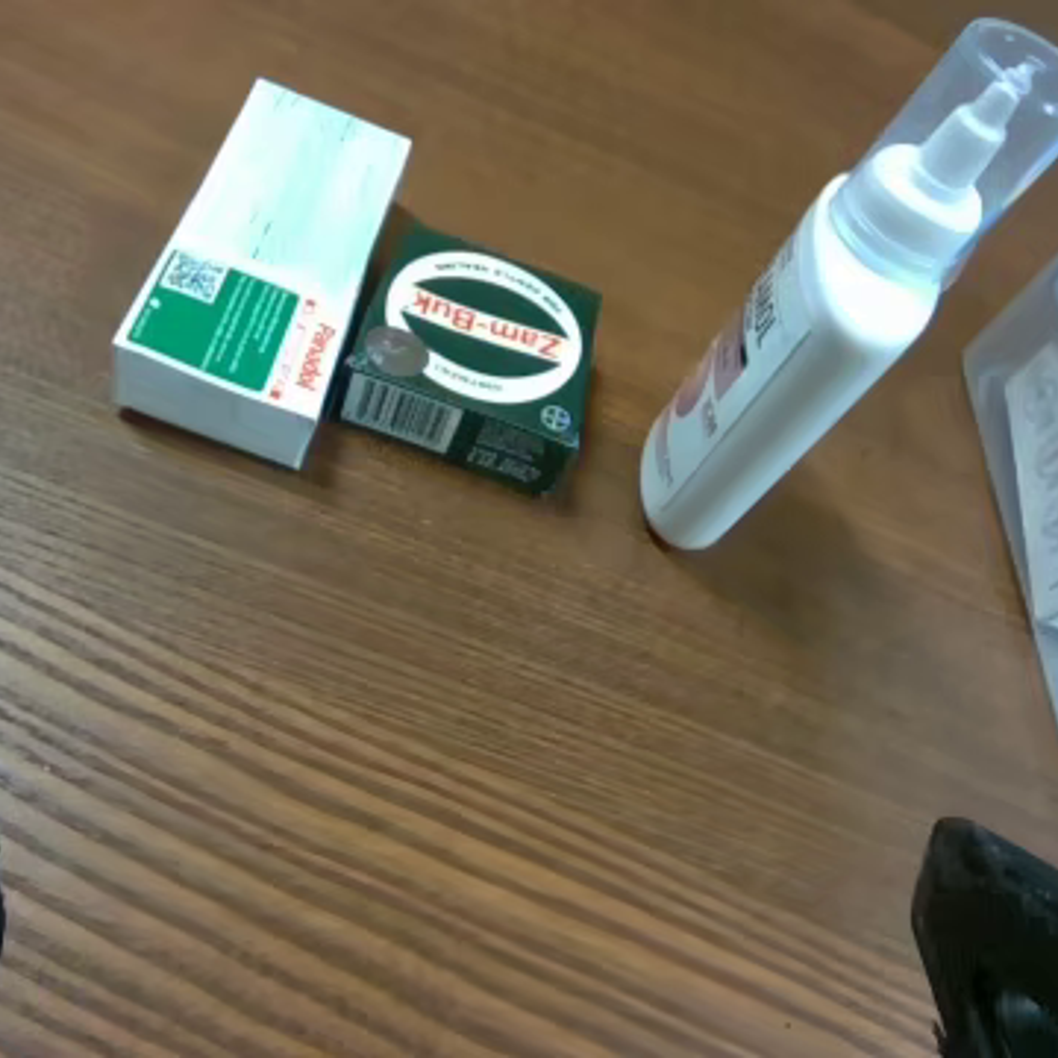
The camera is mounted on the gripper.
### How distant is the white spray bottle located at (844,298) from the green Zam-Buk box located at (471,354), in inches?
3.8 inches

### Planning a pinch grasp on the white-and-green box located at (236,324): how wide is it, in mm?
49 millimeters

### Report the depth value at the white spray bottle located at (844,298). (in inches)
7.9 inches

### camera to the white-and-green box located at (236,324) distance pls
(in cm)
23.6 centimeters

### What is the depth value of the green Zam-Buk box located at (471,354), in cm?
25.7 centimeters

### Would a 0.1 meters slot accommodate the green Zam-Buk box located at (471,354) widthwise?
yes

